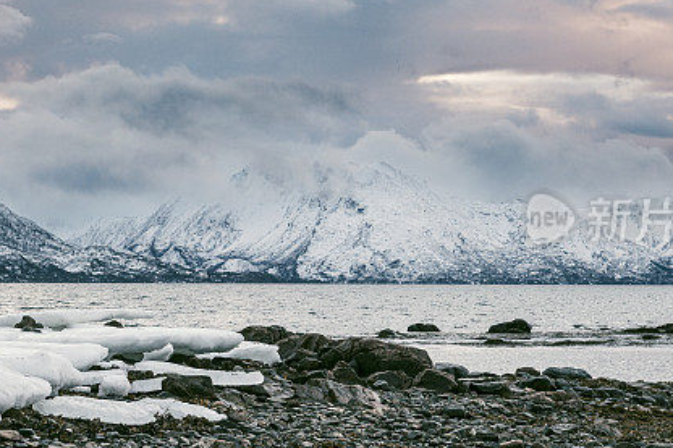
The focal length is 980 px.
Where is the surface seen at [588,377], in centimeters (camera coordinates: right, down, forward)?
(999, 617, 4037)

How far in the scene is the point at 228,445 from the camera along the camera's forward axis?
58.9ft

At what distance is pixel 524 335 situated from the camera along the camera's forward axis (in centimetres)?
7824

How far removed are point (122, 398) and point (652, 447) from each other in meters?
11.6

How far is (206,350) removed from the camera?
1294 inches

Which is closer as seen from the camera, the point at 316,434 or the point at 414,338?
the point at 316,434

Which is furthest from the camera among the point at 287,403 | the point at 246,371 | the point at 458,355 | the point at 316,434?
the point at 458,355

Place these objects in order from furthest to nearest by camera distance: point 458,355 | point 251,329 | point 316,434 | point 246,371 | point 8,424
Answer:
point 458,355 > point 251,329 > point 246,371 > point 316,434 > point 8,424

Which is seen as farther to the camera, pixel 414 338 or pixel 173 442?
pixel 414 338

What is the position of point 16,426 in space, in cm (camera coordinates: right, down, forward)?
(-567, 360, 1689)

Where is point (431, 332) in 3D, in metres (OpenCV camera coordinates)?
(7.53, 8.77, 80.03)

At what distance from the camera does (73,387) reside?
21.9 m

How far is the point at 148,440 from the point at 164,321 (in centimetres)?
6275

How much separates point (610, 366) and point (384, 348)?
22.3 meters

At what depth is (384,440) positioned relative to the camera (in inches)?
809

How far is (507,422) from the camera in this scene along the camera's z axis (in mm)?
24842

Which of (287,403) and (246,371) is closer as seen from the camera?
(287,403)

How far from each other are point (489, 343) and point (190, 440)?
175 ft

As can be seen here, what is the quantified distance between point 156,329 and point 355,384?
726cm

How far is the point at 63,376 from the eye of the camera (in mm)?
21216

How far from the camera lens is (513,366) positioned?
50088mm

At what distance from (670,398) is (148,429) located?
73.6 feet

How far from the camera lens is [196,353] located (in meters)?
32.7
